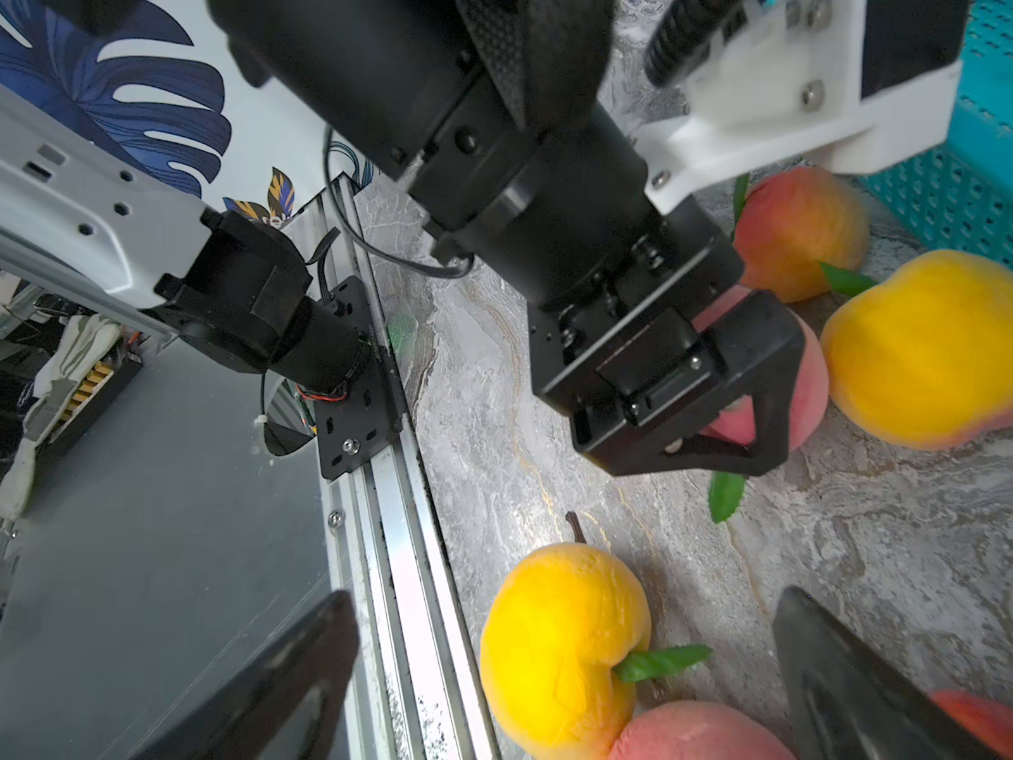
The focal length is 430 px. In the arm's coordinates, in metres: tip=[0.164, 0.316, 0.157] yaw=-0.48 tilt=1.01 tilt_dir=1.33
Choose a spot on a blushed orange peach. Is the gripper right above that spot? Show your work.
Blushed orange peach: at (801, 228)
Spot straight below the gripper: (673, 621)
Gap right in the picture ~ 0.091 m
Gap up in the picture ~ 0.163 m
Picture right, in the arm's axes = (cos(yaw), sin(yaw)) = (cos(-0.48), sin(-0.48)) = (0.887, -0.462)
Picture up, in the arm's axes = (-sin(yaw), cos(yaw)) = (0.462, 0.887)
Move = gap right * picture right + gap up * picture up = 0.091 * (0.887, -0.462) + 0.163 * (0.462, 0.887) = (0.156, 0.103) m
Target = tip + move = (0.164, 0.316) + (0.156, 0.103) = (0.320, 0.419) m
Length of the move = sqrt(0.156**2 + 0.103**2) = 0.187 m
Lined up (within 0.02 m)? 0.187 >= 0.02, so no
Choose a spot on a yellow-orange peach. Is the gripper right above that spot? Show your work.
Yellow-orange peach: at (942, 349)
Spot straight below the gripper: (673, 621)
Gap right in the picture ~ 0.121 m
Gap up in the picture ~ 0.086 m
Picture right, in the arm's axes = (cos(yaw), sin(yaw)) = (cos(-0.48), sin(-0.48)) = (0.887, -0.462)
Picture up, in the arm's axes = (-sin(yaw), cos(yaw)) = (0.462, 0.887)
Move = gap right * picture right + gap up * picture up = 0.121 * (0.887, -0.462) + 0.086 * (0.462, 0.887) = (0.147, 0.020) m
Target = tip + move = (0.164, 0.316) + (0.147, 0.020) = (0.311, 0.336) m
Length of the move = sqrt(0.147**2 + 0.020**2) = 0.148 m
Lined up (within 0.02 m)? 0.148 >= 0.02, so no
